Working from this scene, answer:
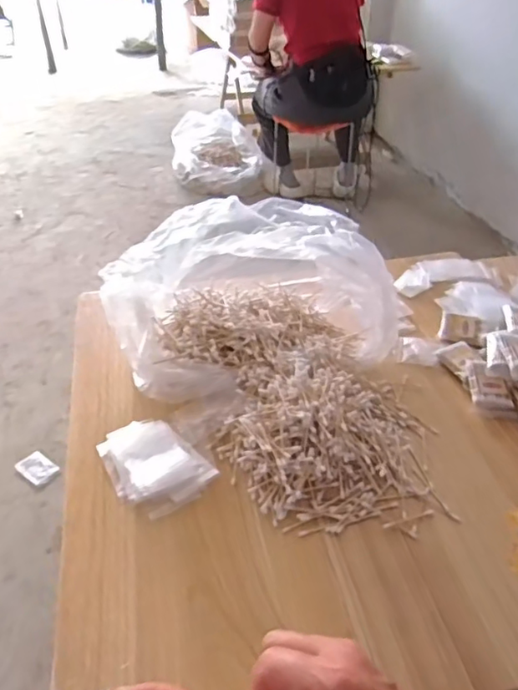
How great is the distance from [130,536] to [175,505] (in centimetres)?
6.1

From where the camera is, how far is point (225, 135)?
107.29 inches

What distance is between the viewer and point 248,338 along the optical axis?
0.846 meters

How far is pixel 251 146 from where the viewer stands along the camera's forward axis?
2.665 metres

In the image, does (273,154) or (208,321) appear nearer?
(208,321)

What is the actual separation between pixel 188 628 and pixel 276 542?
133 millimetres

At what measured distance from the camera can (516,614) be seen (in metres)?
0.575

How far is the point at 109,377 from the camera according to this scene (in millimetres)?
859

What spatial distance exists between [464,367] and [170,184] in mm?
2033

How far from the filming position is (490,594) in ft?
1.937

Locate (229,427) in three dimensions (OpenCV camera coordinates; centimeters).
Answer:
(-4.0, 11.1, 75.3)

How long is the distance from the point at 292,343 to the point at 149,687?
0.629 meters

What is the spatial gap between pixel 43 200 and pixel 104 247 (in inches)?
21.35

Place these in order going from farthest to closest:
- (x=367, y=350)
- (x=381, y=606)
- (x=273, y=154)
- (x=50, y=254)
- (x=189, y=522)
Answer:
1. (x=273, y=154)
2. (x=50, y=254)
3. (x=367, y=350)
4. (x=189, y=522)
5. (x=381, y=606)

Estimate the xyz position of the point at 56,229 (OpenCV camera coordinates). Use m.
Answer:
(-0.829, -0.474, 2.274)

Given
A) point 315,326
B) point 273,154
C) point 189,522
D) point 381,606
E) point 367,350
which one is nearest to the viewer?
point 381,606

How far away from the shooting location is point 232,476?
705 mm

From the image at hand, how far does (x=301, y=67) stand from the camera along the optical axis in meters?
1.966

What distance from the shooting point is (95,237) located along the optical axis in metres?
2.231

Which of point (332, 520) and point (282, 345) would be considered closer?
point (332, 520)

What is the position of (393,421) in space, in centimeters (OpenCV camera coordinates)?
(18.9, 10.7, 77.8)

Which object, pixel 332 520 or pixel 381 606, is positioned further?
pixel 332 520

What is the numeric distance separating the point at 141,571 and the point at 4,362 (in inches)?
48.60
